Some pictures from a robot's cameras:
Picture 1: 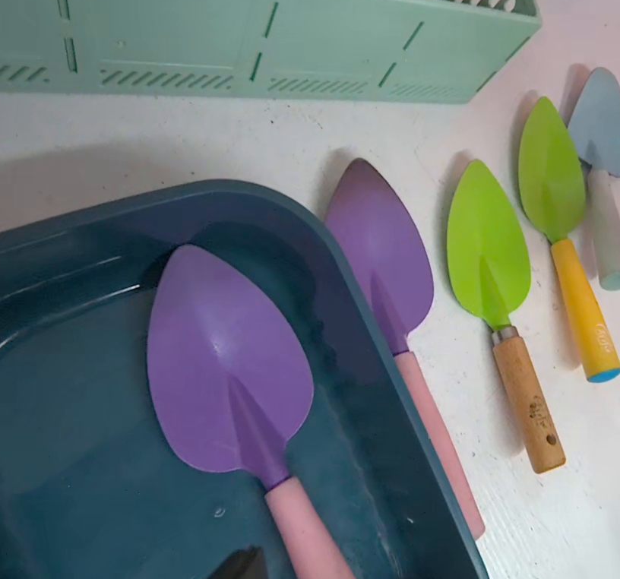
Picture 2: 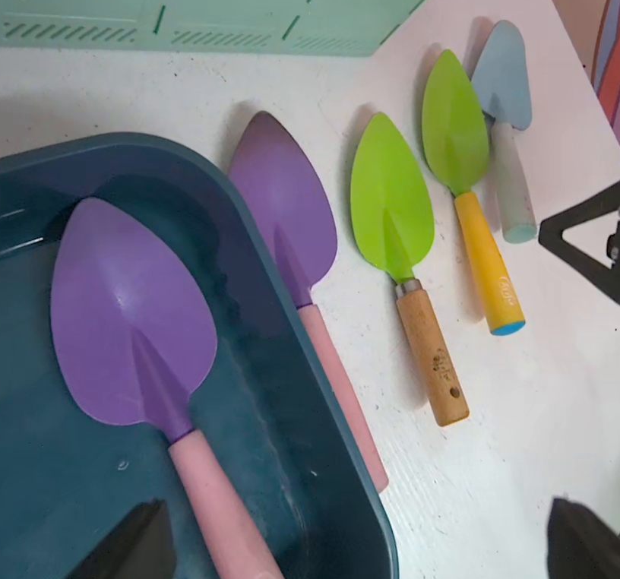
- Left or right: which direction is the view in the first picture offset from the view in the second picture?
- Left
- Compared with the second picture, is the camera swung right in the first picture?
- No
